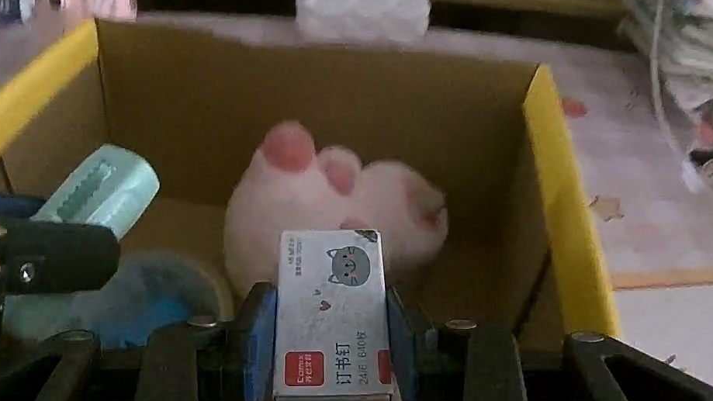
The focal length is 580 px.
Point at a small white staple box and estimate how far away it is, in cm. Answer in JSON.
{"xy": [330, 321], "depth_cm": 12.0}
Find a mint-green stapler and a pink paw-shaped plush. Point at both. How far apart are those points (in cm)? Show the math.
Mint-green stapler: pixel (101, 197), depth ≈ 16.6 cm
Pink paw-shaped plush: pixel (341, 205), depth ≈ 25.4 cm
Offset in the image plane ≈ 7.5 cm
Depth offset = 25.4 − 16.6 = 8.8 cm
Total distance = √(offset in the image plane² + depth offset²) = √(7.5² + 8.8²) = 11.6 cm
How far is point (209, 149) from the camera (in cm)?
32.8
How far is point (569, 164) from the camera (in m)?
0.201
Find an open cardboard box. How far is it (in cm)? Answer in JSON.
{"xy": [574, 189], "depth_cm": 19.0}
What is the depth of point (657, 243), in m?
0.339
